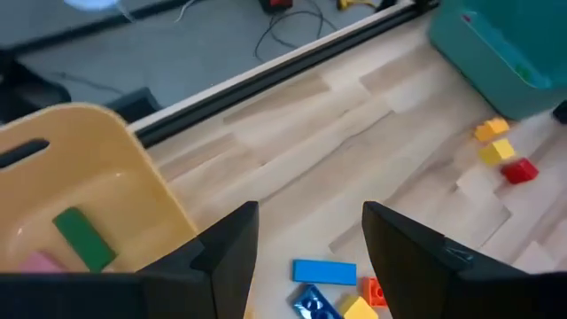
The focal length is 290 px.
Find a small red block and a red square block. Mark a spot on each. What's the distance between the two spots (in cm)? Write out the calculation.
Small red block: pixel (520, 172), depth ≈ 42.6 cm
Red square block: pixel (373, 293), depth ≈ 33.0 cm
Offset in the image plane ≈ 28.6 cm
Depth offset = 42.6 - 33.0 = 9.6 cm
Total distance = √(offset in the image plane² + depth offset²) = √(28.6² + 9.6²) = 30.2 cm
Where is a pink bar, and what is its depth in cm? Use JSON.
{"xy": [40, 262], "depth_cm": 29.1}
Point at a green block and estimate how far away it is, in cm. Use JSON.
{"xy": [77, 230], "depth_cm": 30.6}
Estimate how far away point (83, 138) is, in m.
0.28
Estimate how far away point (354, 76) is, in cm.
46.8
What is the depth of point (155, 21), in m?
1.46
